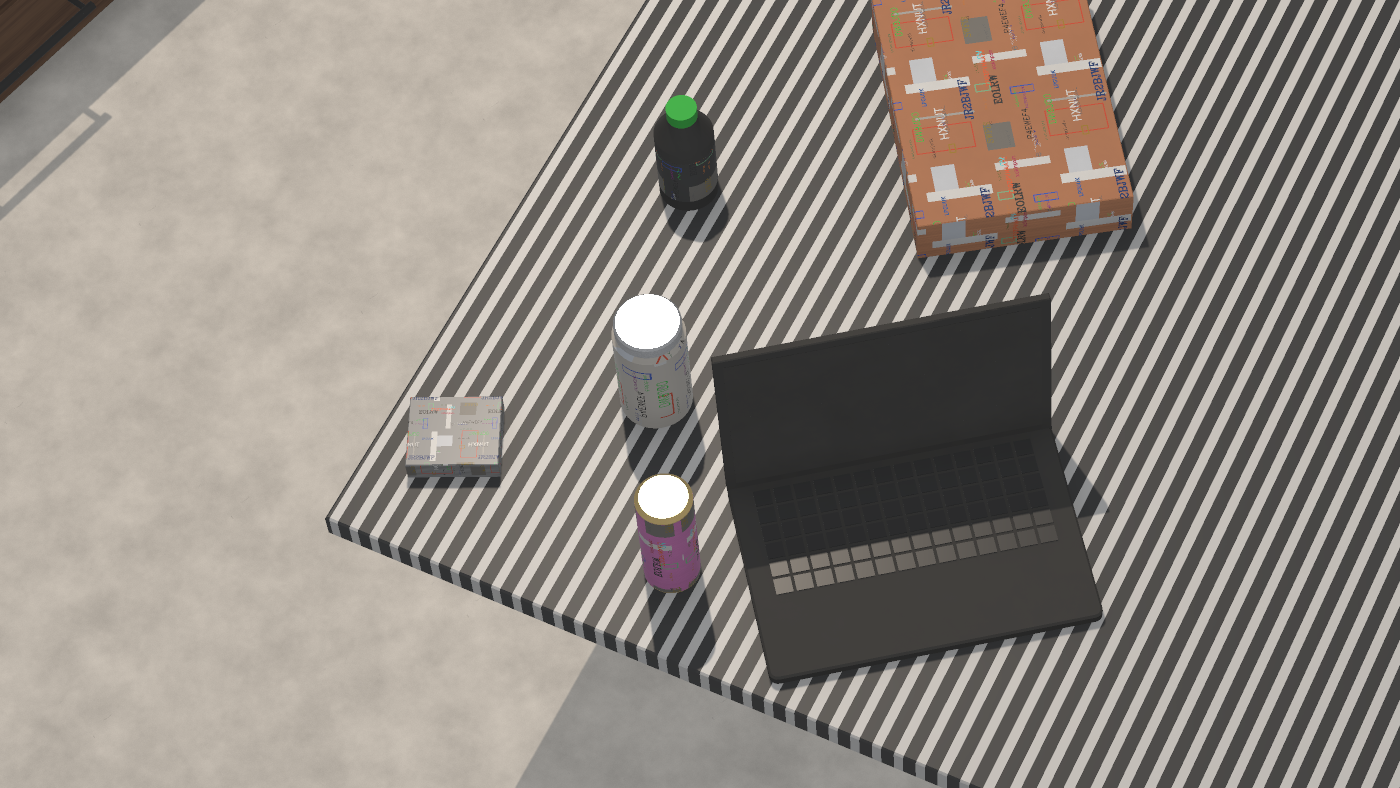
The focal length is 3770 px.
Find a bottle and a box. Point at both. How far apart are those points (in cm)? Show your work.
Bottle: pixel (685, 155), depth ~ 360.7 cm
Box: pixel (455, 437), depth ~ 353.4 cm
Offset across the image ~ 34.4 cm
Depth offset = 360.7 - 353.4 = 7.3 cm
Total distance = sqrt(offset across the image**2 + depth offset**2) = sqrt(34.4**2 + 7.3**2) = 35.2 cm
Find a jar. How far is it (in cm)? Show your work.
Position in the image: (652, 361)
Opposite edges: (615, 365), (688, 356)
Size in pixels = sqrt((688 - 615)**2 + (365 - 356)**2) = 74 px
Actual size ~ 6.8 cm
Depth = focal length * actual size / size in pixels = 3770 * 6.8 / 74 = 346.4 cm
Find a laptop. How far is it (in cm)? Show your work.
Position in the image: (902, 489)
Opposite edges: (875, 326), (938, 652)
Size in pixels = sqrt((938 - 875)**2 + (652 - 326)**2) = 332 px
Actual size ~ 30.1 cm
Depth = focal length * actual size / size in pixels = 3770 * 30.1 / 332 = 341.8 cm
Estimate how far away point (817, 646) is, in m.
3.409
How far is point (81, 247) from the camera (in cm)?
444.2
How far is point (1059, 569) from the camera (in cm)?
343.7
